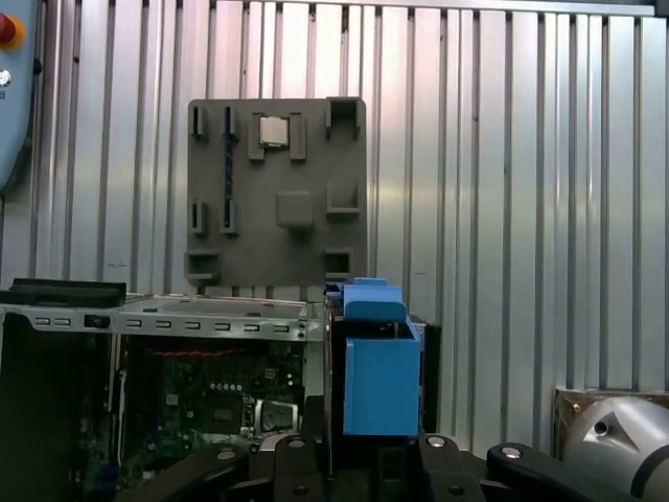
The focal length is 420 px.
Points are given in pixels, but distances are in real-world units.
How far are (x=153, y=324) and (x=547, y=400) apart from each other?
0.446 meters

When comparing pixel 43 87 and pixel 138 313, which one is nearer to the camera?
pixel 138 313

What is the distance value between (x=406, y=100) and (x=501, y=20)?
6.15 inches

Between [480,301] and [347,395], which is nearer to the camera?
[347,395]

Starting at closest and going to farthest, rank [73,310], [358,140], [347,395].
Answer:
[347,395], [73,310], [358,140]

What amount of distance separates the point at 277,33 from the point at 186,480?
0.515 metres

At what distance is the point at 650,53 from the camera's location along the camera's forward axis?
50.7cm

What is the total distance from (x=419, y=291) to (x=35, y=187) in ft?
1.543

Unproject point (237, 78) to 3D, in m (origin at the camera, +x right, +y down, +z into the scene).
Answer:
(-0.113, -0.212, 0.494)

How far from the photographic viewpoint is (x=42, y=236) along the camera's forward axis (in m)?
0.483

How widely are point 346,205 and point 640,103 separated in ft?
1.273

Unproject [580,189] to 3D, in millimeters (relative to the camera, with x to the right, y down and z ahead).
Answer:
(302, -80, 499)

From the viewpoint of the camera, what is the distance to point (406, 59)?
50.0 cm

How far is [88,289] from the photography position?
1.123 feet

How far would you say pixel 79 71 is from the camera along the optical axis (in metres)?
0.490

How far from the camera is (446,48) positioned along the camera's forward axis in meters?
0.501

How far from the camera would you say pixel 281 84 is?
0.495 meters

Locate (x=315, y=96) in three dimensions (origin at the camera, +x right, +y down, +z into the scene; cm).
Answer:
(-2.0, -19.0, 49.5)

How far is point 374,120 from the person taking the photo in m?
0.496

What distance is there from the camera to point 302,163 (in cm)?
48.2

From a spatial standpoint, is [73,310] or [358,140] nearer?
[73,310]

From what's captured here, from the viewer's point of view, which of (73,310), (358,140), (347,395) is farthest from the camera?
(358,140)

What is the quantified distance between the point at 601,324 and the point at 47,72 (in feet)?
2.390
